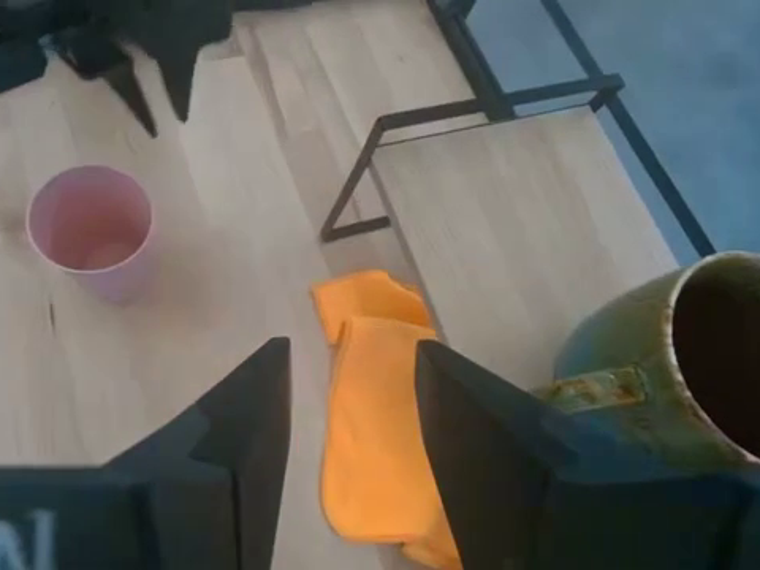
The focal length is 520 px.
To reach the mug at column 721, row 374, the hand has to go right.
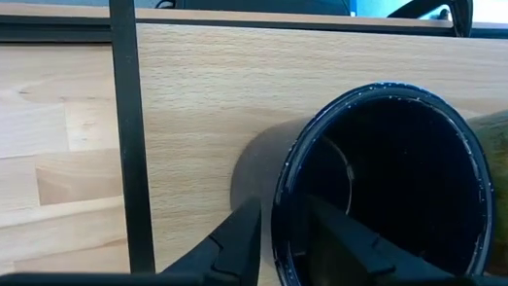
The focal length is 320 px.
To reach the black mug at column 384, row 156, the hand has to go right.
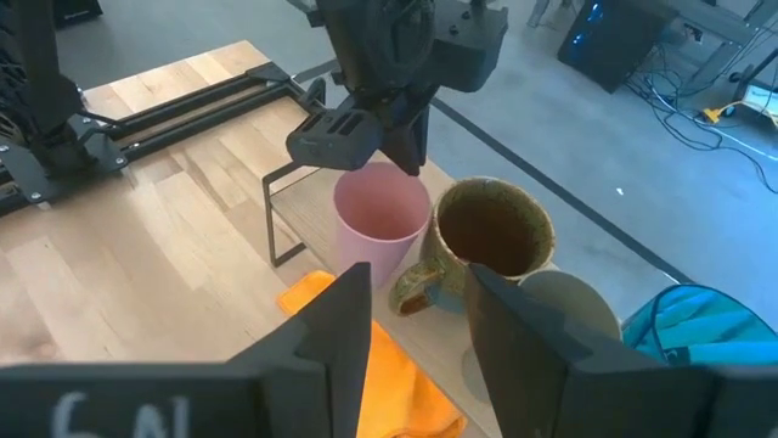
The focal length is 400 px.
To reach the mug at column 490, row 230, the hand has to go right.
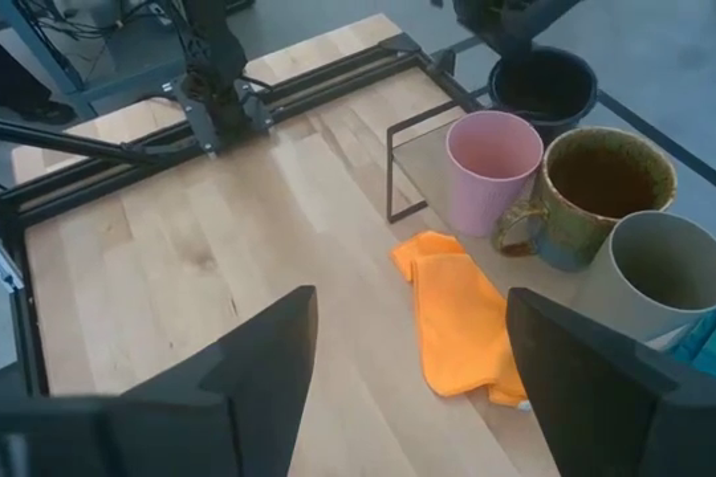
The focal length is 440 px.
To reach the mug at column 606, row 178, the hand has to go right.
